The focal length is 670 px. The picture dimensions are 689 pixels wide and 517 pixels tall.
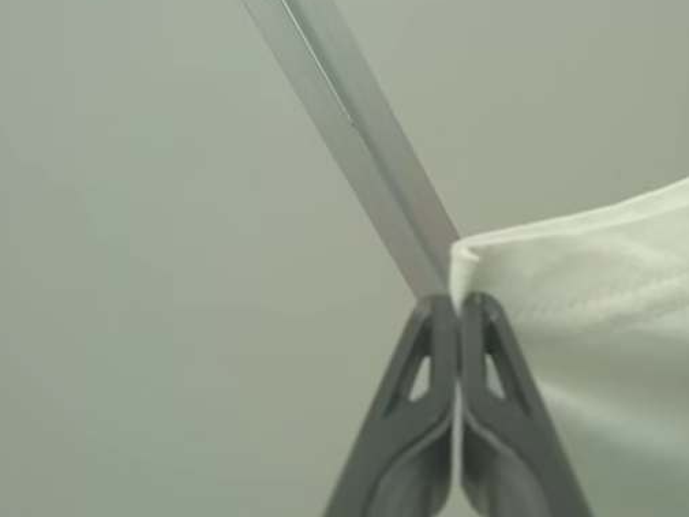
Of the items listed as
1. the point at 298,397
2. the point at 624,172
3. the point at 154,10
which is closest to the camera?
the point at 154,10

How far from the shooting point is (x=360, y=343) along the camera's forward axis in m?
0.620

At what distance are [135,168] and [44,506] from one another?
0.281m

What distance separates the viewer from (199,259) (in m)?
0.594

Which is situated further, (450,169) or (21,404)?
(450,169)

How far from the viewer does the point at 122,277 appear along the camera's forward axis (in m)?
0.579

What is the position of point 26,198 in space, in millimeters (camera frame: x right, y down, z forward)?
(-228, -43, 517)

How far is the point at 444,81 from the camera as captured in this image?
65.3 cm

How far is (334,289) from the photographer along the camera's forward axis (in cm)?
61.8

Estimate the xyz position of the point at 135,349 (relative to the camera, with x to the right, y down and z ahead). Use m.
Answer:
(-0.171, 0.077, 0.579)

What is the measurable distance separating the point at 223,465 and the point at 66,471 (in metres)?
0.122

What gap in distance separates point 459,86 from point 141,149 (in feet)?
0.993

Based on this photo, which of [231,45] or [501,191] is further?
[501,191]

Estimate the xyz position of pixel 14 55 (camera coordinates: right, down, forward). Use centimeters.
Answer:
(-22.1, -13.7, 48.4)

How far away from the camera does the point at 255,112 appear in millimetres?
589

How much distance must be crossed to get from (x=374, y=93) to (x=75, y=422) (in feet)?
1.233

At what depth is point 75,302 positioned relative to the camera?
1.868 ft

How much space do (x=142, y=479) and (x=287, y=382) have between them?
0.463 ft

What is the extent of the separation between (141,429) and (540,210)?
42.6cm

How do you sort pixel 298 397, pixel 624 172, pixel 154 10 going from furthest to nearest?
pixel 624 172
pixel 298 397
pixel 154 10

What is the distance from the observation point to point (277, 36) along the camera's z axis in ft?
1.758

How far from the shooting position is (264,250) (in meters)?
0.605

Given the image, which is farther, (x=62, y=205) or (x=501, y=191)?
(x=501, y=191)
